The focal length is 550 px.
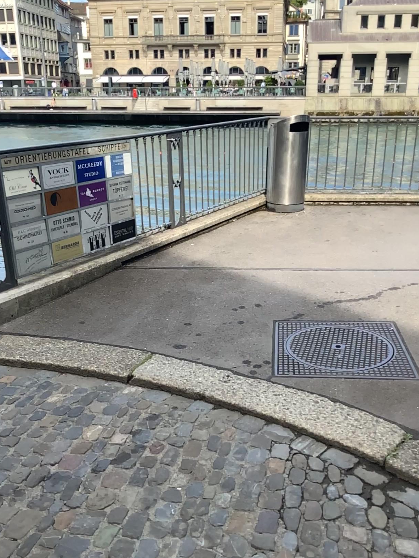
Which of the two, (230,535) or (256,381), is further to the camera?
(256,381)

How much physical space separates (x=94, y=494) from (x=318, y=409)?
3.88 ft

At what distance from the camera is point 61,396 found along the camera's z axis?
3.08 m

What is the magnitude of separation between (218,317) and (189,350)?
0.52m

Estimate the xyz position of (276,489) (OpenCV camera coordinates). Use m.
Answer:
(0.28, 0.88, 2.26)

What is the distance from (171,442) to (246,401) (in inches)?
19.8

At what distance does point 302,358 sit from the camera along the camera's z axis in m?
3.32

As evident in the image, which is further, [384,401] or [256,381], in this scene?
[256,381]

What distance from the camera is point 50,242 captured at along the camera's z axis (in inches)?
179

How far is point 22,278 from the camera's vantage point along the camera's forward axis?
4.29 m

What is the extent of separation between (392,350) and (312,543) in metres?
1.66

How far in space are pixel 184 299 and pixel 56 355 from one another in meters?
1.14

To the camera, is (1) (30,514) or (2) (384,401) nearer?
(1) (30,514)

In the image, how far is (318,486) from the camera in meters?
2.26

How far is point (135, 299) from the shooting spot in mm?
4284

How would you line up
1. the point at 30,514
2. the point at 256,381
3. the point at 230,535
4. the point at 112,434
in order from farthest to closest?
the point at 256,381, the point at 112,434, the point at 30,514, the point at 230,535

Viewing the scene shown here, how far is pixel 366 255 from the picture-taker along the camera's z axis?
4.83 meters

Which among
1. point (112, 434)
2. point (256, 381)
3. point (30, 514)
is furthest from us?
point (256, 381)

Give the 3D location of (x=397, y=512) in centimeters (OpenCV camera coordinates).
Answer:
(74, 92, 212)

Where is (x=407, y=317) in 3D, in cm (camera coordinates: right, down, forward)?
(138, 26, 377)

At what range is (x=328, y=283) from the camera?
440 cm

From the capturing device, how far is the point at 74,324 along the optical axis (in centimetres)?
390

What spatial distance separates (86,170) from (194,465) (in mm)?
3087
